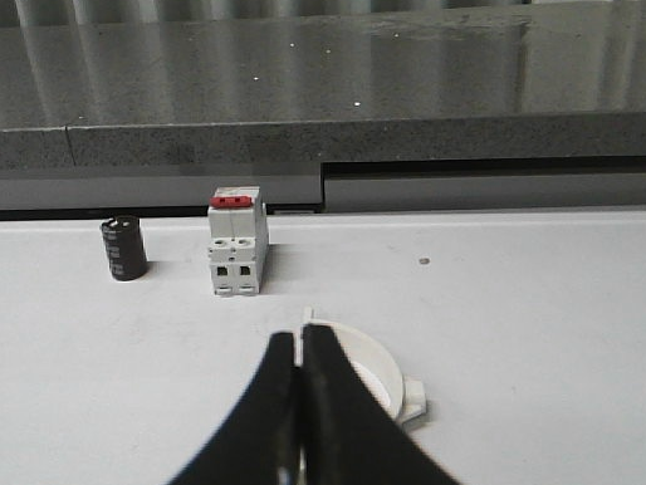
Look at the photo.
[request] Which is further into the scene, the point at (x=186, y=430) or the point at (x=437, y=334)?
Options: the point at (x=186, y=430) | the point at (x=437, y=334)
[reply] the point at (x=437, y=334)
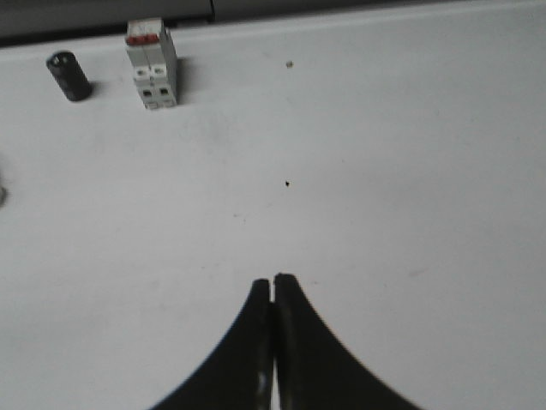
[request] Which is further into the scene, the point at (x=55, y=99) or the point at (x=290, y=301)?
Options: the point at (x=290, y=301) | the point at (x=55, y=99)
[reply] the point at (x=55, y=99)
